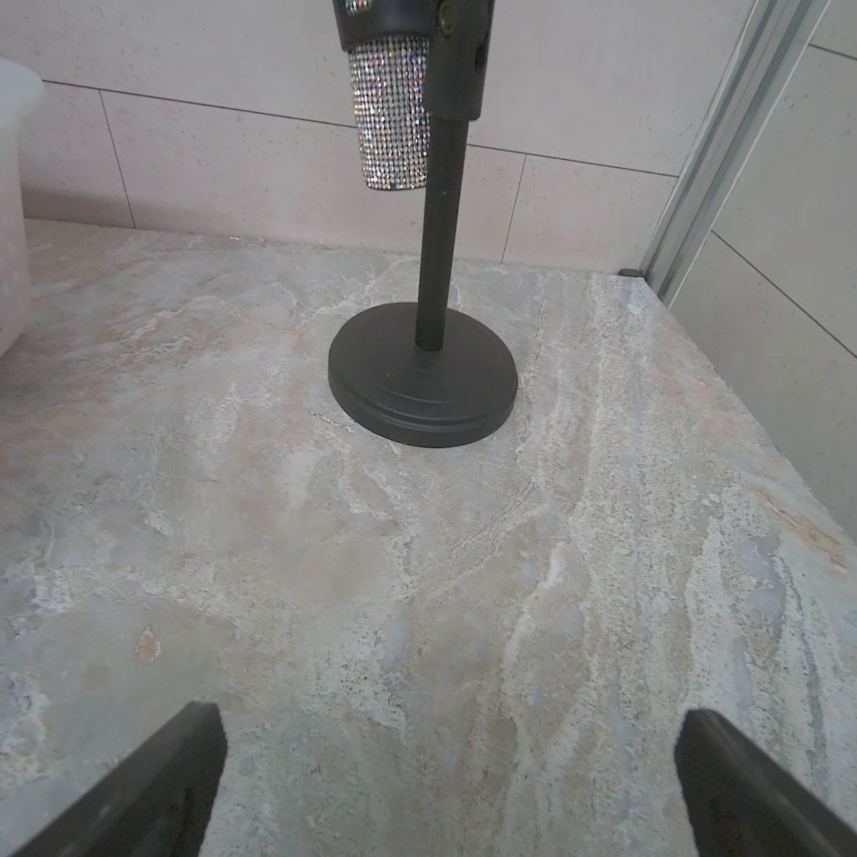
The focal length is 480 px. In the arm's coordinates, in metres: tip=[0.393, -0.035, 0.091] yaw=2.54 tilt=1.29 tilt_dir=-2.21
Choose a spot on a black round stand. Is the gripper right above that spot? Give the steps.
Black round stand: at (425, 378)
Going straight down, the gripper lands at: (419, 823)
Gap right in the picture ≈ -0.010 m
Gap up in the picture ≈ 0.186 m
Picture right, in the arm's axes = (cos(yaw), sin(yaw)) = (cos(2.54), sin(2.54)) = (-0.824, 0.566)
Picture up, in the arm's axes = (-sin(yaw), cos(yaw)) = (-0.566, -0.824)
Move = gap right × picture right + gap up × picture up = -0.010 × (-0.824, 0.566) + 0.186 × (-0.566, -0.824) = (-0.097, -0.159) m
Goal = tip + move = (0.393, -0.035) + (-0.097, -0.159) = (0.296, -0.194) m
Distance to move = √((-0.097)² + (-0.159)²) = 0.186 m
Lined up (within 0.02 m)? 0.186 ≥ 0.02, so no
